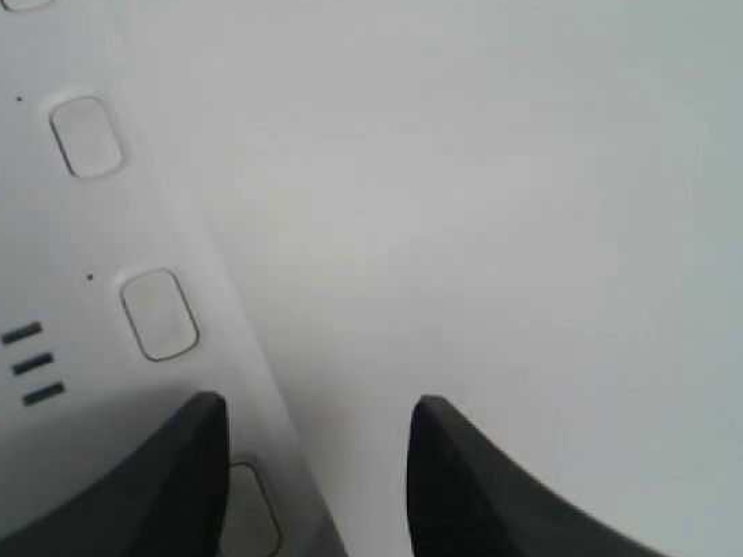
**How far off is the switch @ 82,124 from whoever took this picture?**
14.4cm.

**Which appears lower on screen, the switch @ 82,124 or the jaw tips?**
The jaw tips.

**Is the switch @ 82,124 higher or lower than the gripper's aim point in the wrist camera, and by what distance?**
5.7cm up.

